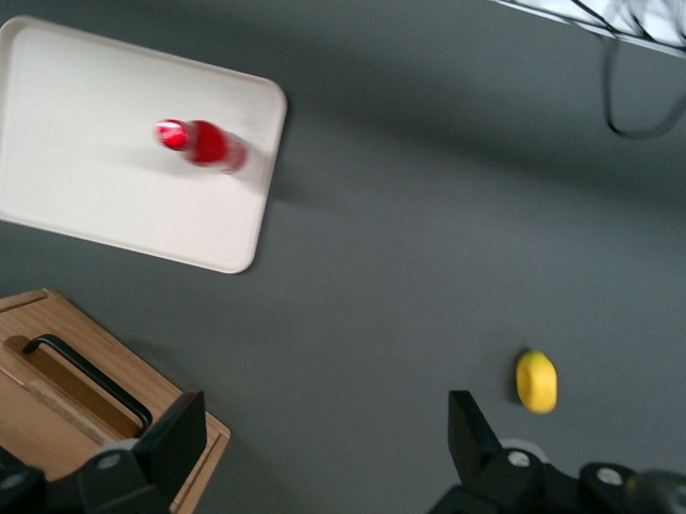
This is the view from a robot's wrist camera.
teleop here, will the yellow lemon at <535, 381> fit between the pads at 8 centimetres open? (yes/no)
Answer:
yes
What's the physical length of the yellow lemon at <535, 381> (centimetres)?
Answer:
8.8 centimetres
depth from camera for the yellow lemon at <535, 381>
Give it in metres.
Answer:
0.570 metres
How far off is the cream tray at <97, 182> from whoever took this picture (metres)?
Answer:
0.563 metres
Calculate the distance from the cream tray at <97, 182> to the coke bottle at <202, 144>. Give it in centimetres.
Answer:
23.7 centimetres
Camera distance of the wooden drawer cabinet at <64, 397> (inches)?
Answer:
17.5 inches
